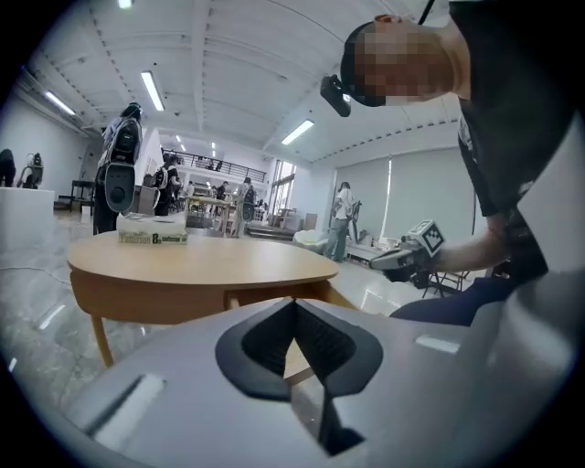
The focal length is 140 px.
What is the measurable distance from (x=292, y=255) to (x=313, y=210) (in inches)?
166.83

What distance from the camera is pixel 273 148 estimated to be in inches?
159.74

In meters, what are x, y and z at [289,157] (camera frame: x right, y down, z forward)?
(-0.102, -2.565, 4.407)

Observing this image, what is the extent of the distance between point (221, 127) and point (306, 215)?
3926mm

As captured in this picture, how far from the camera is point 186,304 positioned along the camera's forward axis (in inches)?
9.21

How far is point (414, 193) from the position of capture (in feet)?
7.31

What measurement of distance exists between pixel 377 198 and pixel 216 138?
465.1cm

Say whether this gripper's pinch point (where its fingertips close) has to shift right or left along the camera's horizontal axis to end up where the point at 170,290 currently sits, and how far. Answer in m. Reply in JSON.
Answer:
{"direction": "left", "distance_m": 0.254}

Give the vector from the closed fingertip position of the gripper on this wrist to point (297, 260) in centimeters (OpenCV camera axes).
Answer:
(1.4, 6.7, 45.6)

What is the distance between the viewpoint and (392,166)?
261.4 centimetres

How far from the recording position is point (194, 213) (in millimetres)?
3556

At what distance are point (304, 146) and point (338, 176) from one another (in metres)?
1.39

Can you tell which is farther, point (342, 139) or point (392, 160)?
point (342, 139)

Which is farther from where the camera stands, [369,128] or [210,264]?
[369,128]

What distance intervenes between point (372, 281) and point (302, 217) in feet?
12.22

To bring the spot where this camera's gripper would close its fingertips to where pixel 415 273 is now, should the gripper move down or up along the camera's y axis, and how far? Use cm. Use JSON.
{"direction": "down", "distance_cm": 5.0}

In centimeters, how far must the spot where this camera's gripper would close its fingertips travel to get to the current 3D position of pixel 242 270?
29.8

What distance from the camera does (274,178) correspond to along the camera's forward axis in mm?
6640

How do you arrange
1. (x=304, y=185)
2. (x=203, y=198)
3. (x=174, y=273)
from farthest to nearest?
(x=304, y=185), (x=203, y=198), (x=174, y=273)

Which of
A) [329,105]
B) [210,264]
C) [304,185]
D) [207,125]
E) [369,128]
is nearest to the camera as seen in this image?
[210,264]

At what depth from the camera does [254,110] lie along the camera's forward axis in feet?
7.97

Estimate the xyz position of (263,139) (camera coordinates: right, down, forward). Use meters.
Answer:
(-0.866, -2.821, 3.688)

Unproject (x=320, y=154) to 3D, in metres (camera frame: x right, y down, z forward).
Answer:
(0.922, -2.541, 4.143)

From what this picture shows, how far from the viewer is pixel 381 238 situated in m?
2.77

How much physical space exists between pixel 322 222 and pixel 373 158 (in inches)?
91.67

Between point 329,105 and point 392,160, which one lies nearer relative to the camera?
point 329,105

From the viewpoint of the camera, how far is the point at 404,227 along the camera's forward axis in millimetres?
2383
